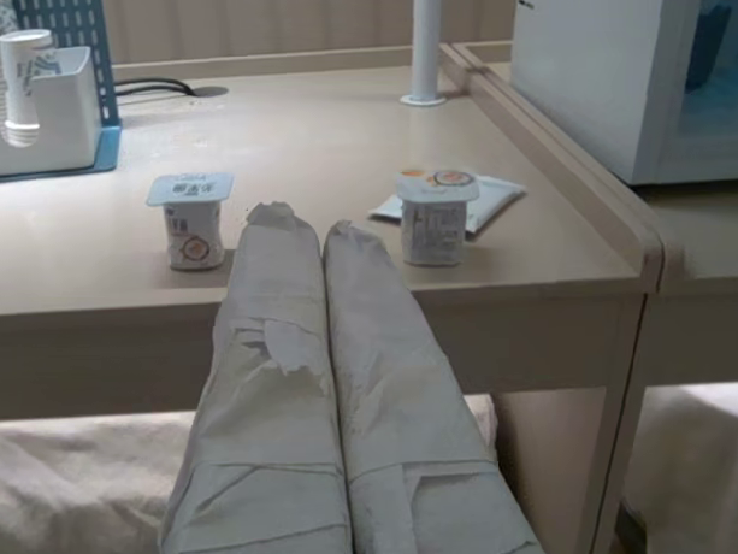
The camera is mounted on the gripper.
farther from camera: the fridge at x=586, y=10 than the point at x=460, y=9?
No
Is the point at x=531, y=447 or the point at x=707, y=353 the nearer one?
The point at x=707, y=353
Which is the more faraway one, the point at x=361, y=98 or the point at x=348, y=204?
The point at x=361, y=98
